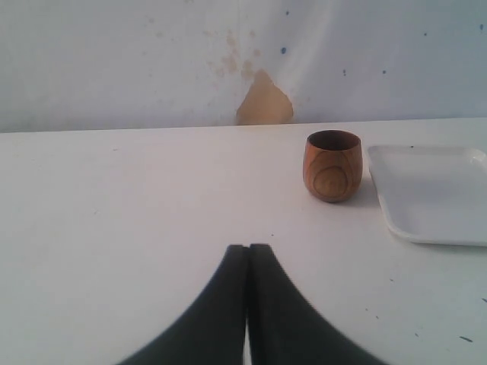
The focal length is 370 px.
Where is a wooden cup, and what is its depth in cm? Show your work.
Pixel: (332, 165)
Endpoints: (303, 166), (362, 166)
Size in the image = 362 − 303 = 59 px
Physical size ≈ 7.3 cm
Distance = focal length × physical size ÷ size in the image = 370 × 7.3 ÷ 59 = 45.8 cm
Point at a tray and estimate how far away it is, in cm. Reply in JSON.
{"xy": [434, 197], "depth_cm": 47.9}
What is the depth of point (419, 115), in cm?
75.6
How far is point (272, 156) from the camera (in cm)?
61.3
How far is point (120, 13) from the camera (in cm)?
67.2
